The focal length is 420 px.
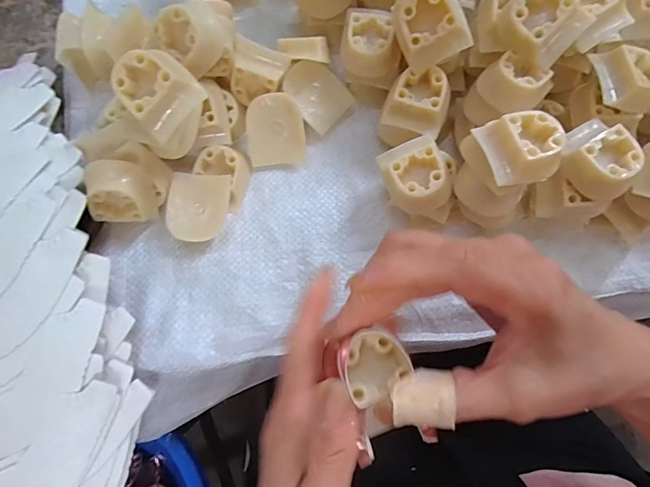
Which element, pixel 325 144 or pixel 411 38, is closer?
pixel 411 38

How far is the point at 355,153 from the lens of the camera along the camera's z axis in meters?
0.304

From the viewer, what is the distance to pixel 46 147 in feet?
0.864

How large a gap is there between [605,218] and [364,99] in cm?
18.4

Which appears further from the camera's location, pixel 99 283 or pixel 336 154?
pixel 336 154

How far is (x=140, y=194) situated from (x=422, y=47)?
19.1 cm

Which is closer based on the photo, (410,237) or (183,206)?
(410,237)

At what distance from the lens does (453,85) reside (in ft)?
0.990

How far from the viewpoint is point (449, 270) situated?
14.4 cm

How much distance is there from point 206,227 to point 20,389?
132 mm

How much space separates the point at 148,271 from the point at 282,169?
0.375ft

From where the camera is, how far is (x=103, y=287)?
9.73 inches

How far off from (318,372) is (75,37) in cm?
27.2

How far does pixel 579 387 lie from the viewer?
0.161 metres

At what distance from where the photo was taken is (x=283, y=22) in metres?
0.331

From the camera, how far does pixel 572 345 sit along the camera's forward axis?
0.518 ft

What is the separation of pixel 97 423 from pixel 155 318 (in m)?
0.064

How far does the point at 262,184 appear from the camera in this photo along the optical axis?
0.296 meters

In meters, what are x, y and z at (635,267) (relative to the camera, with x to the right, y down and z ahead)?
(0.211, 0.016, 0.284)

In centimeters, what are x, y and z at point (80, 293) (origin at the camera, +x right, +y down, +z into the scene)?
(-14.0, 2.8, 23.8)

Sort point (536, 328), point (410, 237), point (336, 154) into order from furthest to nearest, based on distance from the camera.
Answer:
point (336, 154)
point (410, 237)
point (536, 328)

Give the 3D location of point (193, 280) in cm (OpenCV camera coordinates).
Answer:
(-8.7, 2.4, 27.4)

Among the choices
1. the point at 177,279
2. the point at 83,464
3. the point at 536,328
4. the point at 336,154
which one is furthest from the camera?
the point at 336,154
